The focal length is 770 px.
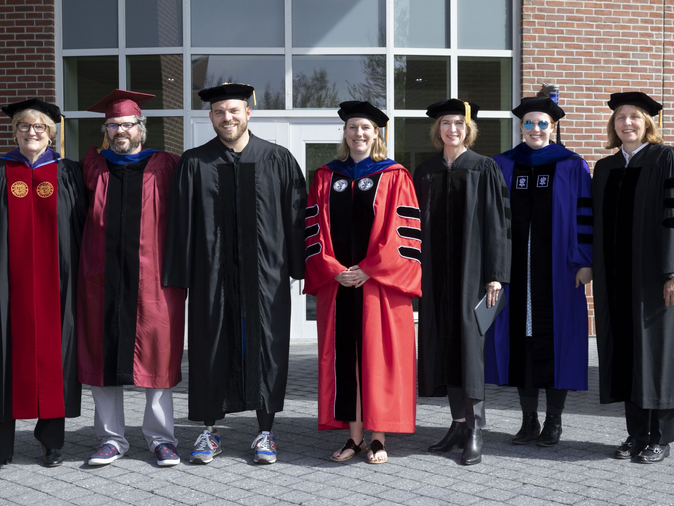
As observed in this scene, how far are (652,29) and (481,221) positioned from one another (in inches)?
216

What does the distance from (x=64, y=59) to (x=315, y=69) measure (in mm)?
2759

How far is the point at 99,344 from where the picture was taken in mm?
4436

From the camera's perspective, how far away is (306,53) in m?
8.43

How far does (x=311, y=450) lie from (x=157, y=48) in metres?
5.33

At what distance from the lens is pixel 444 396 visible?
4.84m

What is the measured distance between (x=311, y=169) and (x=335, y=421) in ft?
14.5

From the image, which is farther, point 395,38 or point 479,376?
point 395,38

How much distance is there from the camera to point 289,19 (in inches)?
331

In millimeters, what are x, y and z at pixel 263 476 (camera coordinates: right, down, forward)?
(-401, 1210, 4156)

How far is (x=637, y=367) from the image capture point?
450 cm

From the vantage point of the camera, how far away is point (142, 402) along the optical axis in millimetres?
5939

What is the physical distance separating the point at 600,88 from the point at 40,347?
6719mm

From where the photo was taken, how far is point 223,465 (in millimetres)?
4356

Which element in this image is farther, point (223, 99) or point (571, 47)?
point (571, 47)

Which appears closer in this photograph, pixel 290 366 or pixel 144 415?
pixel 144 415

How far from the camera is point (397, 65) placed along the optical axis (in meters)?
8.53

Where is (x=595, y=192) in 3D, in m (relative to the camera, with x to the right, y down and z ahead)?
(1.59, -0.37, 4.74)

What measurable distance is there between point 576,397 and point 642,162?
231 cm

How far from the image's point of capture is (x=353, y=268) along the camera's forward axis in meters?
4.40

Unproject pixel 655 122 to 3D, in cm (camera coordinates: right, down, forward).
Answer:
(192, -79, 466)
